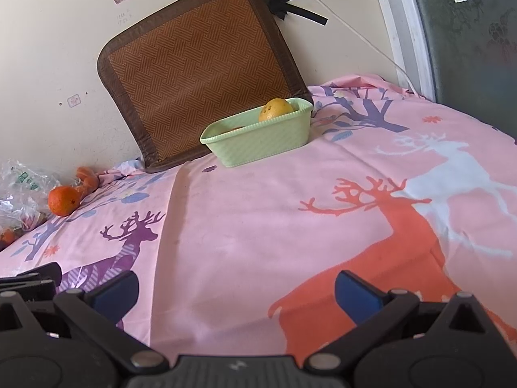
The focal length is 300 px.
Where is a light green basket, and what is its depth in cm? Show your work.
Position in the image: (261, 140)
Edges: (209, 148), (310, 117)
Size in the image = sqrt((310 - 209)^2 + (148 - 117)^2) = 106 px
Physical size ≈ 15.0 cm
Distance from the camera = focal length * physical size / size in the image = 300 * 15.0 / 106 = 42.5 cm
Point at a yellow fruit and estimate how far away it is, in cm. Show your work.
Position in the image: (281, 104)
Edges: (260, 112), (289, 103)
Size in the image = sqrt((289 - 260)^2 + (112 - 103)^2) = 30 px
Physical size ≈ 5.2 cm
Distance from the camera = focal length * physical size / size in the image = 300 * 5.2 / 30 = 52.0 cm
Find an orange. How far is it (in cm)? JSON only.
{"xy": [64, 198], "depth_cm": 51.9}
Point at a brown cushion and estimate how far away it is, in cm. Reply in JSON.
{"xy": [212, 57], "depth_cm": 57.0}
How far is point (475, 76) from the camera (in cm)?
36.7
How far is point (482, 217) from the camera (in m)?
0.179
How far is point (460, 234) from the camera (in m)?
0.180
